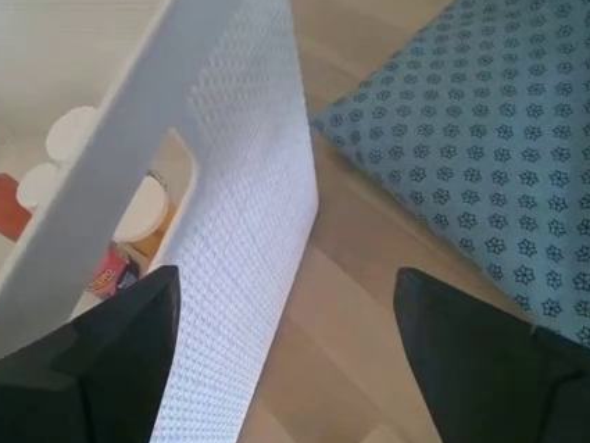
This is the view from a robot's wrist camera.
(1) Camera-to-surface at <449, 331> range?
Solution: around 84 millimetres
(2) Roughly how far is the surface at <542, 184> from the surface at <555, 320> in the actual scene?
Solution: around 77 millimetres
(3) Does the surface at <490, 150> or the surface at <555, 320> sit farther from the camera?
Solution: the surface at <490, 150>
